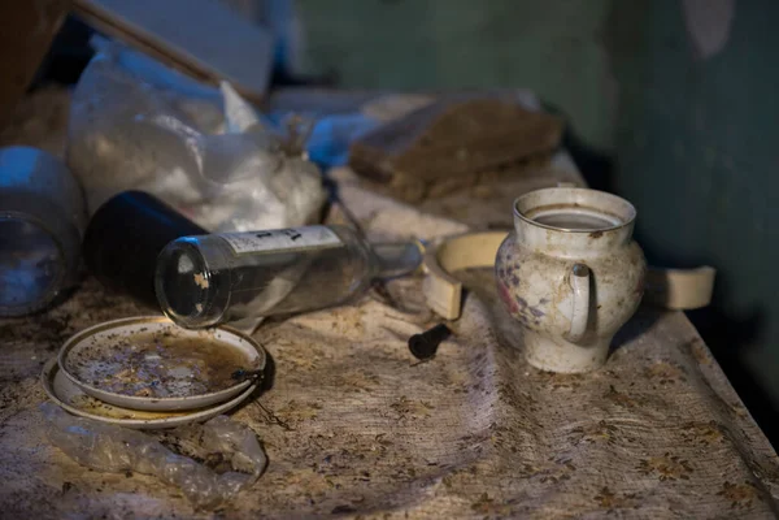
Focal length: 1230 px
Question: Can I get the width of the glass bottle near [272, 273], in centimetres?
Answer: About 6.2 centimetres

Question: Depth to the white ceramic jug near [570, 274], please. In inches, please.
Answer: About 32.5 inches

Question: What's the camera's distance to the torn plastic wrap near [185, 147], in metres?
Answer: About 1.082 metres

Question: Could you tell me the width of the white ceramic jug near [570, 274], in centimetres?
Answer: About 10.2 centimetres

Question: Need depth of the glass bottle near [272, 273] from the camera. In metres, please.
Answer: About 0.946 metres

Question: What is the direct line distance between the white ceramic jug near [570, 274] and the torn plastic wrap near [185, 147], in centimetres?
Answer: About 41.0 centimetres

